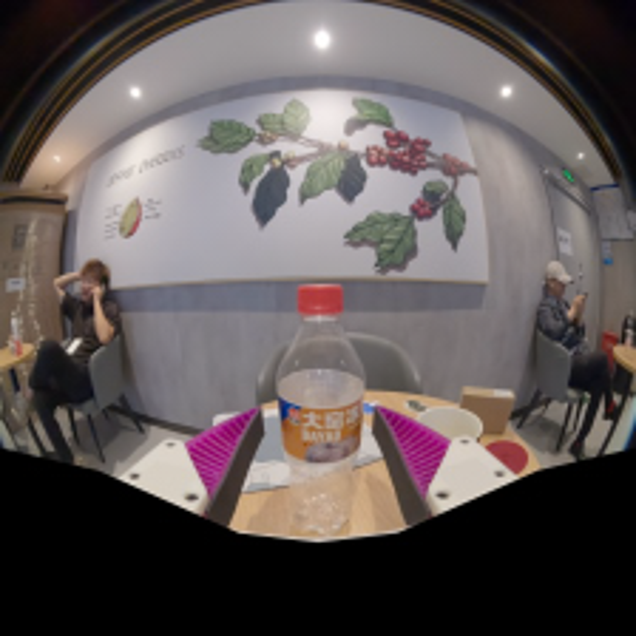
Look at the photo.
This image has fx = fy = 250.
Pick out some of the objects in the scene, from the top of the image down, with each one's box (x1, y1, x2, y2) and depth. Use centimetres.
1. botanical wall picture: [199, 97, 477, 273], 109.0 cm
2. botanical wall picture: [119, 199, 142, 238], 114.0 cm
3. red round lid: [298, 284, 344, 315], 15.6 cm
4. gray chair: [256, 332, 423, 403], 107.5 cm
5. brown cardboard box: [460, 386, 514, 434], 32.0 cm
6. white bowl: [417, 406, 483, 440], 26.7 cm
7. white paper sheet: [213, 409, 383, 491], 28.9 cm

